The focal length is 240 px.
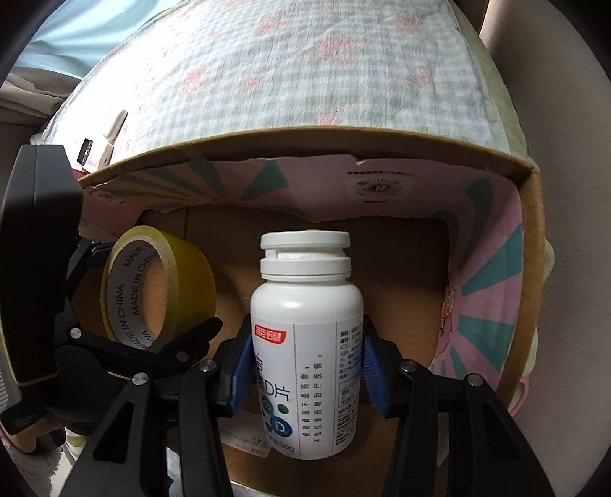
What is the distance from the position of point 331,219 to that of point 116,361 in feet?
0.514

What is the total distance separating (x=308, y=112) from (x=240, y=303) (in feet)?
0.544

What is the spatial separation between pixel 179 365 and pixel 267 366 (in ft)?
0.191

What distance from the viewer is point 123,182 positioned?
0.113m

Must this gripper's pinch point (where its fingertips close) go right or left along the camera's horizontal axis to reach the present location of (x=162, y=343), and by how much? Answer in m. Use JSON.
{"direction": "left", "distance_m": 0.089}

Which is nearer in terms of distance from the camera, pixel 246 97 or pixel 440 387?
pixel 440 387

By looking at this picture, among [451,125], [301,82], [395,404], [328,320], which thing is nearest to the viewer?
[395,404]

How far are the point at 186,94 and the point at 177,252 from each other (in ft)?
0.691

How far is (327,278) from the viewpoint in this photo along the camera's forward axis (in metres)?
0.089

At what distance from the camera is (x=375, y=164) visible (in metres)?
0.081

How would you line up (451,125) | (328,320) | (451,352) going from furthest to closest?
(451,125) → (451,352) → (328,320)

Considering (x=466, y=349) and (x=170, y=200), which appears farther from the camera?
(x=170, y=200)

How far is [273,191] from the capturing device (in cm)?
12.1

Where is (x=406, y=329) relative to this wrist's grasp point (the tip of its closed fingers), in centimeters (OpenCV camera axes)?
(7.0, 1.2, 2.1)

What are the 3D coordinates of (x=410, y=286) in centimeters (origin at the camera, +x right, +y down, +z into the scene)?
(7.2, 1.8, 15.1)

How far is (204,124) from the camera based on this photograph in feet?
0.632

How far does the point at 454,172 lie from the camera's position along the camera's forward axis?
7.2 cm

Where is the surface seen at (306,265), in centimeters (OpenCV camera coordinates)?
(0.0, 0.2, 8.7)

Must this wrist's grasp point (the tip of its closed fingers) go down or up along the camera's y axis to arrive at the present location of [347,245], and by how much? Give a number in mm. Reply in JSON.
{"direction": "up", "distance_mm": 43}

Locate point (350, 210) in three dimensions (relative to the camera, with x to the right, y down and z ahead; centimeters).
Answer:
(2.7, -3.0, 13.9)

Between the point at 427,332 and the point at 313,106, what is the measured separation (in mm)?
197

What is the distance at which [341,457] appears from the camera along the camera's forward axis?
0.528 feet

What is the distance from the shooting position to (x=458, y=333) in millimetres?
109

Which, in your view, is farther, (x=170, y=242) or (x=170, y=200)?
(x=170, y=200)

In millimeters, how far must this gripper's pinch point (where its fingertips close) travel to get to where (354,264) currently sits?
55

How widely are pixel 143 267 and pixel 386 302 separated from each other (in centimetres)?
21.7

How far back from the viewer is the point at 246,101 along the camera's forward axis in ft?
0.593
